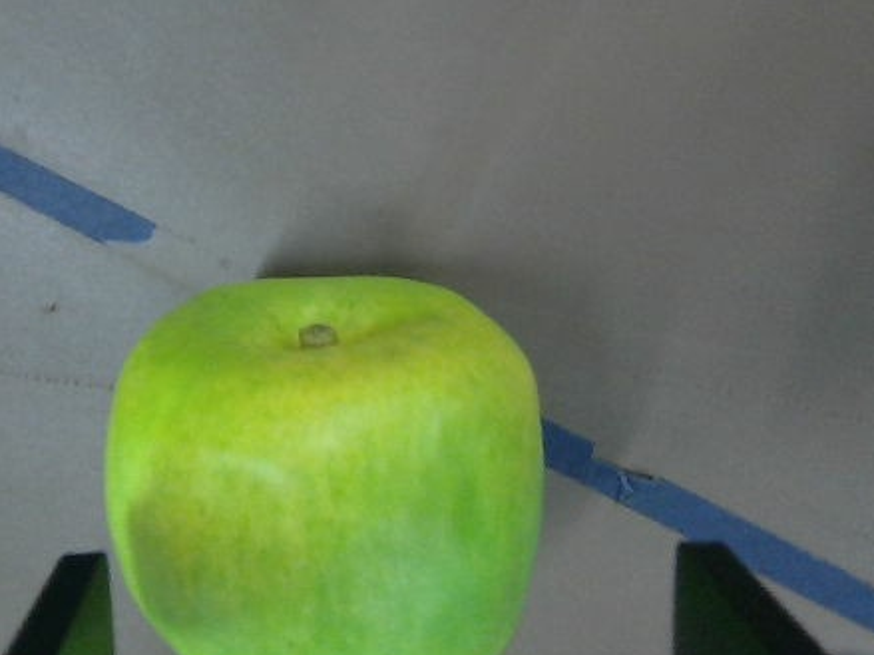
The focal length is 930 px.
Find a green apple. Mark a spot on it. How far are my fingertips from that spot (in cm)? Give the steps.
Where the fingertips would meet: pixel (386, 568), depth ≈ 16.0 cm
Green apple: pixel (325, 472), depth ≈ 14.0 cm
Forward = object depth − fingertip depth = 14.0 − 16.0 = -2.0 cm
Right of the fingertips ≈ -1.1 cm
Down from the fingertips ≈ -2.2 cm
Distance = √(forward² + right² + down²) = √((-2.0)² + (-1.1)² + (-2.2)²) = 3.2 cm
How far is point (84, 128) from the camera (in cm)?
20.5
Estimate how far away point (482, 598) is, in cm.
14.9
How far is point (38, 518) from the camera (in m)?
0.224
